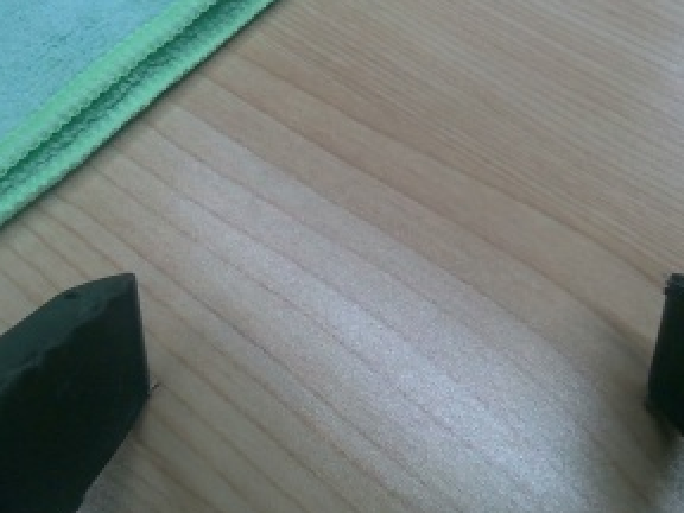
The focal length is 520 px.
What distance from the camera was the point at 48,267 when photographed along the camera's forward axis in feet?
0.35

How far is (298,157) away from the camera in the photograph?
119 mm

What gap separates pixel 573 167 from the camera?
4.60 inches

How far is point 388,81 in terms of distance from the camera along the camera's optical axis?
12.9cm

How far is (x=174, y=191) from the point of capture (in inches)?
4.55

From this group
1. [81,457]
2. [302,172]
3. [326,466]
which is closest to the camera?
[81,457]

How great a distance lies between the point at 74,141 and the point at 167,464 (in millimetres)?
77

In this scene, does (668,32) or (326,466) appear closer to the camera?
(326,466)

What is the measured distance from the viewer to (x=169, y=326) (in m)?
0.10

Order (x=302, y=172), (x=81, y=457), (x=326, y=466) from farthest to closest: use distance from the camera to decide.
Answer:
(x=302, y=172) > (x=326, y=466) > (x=81, y=457)

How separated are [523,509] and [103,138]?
0.12 m

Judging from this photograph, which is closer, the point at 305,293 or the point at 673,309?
the point at 673,309

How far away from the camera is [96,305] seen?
0.07m

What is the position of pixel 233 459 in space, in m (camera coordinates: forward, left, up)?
(0.090, 0.019, -0.036)

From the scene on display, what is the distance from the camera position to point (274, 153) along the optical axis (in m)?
0.12

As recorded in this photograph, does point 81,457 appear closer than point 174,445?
Yes

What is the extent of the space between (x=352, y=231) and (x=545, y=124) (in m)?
0.06

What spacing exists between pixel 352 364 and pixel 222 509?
0.03m

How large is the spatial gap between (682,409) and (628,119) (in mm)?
75

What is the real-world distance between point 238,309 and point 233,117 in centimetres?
5.0

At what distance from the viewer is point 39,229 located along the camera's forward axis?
112 millimetres

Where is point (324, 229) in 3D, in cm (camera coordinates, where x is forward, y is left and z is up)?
(11.1, 0.4, 0.6)

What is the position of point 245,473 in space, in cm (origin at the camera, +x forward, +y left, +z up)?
(8.9, 1.7, -3.8)
